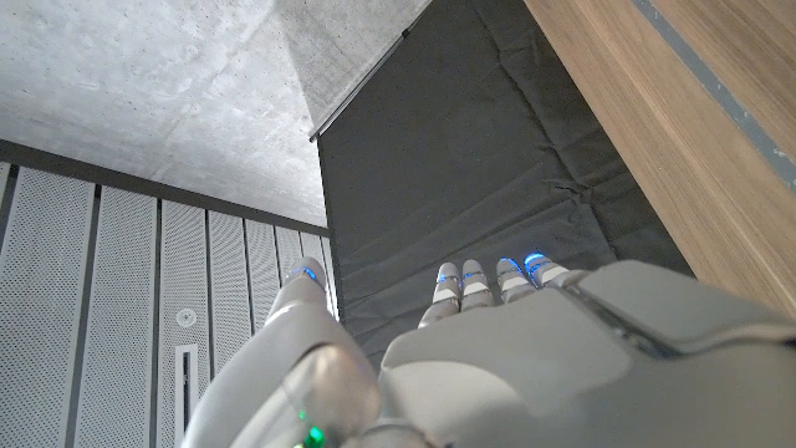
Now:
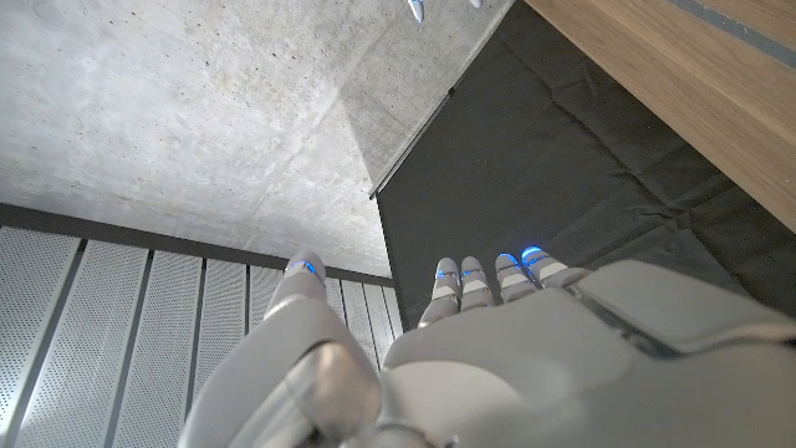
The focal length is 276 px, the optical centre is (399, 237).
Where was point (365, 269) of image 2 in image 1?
[303, 217]
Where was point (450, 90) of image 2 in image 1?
[404, 31]
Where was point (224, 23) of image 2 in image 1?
out of view
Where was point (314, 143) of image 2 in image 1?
[242, 62]
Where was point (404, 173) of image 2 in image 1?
[349, 117]
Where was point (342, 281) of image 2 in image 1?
[277, 228]
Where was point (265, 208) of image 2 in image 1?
[180, 133]
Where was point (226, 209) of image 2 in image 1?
[126, 127]
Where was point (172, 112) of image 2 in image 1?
out of view
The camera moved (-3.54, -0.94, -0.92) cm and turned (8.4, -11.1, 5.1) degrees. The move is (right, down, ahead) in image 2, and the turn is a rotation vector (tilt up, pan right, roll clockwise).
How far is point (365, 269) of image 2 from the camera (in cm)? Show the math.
Match in image 1: (303, 217)
Lens distortion: small
Corrected for the turn = (303, 217) rotated by (-8.4, 11.1, -5.1) degrees = (360, 264)
Parallax in x = 360 - 365 = -5 px, too small to triangulate
Depth: about 195.0 cm
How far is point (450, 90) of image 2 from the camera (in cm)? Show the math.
Match in image 1: (404, 31)
Lens distortion: small, but non-square pixels can throw off triangulation
Depth: about 107.3 cm
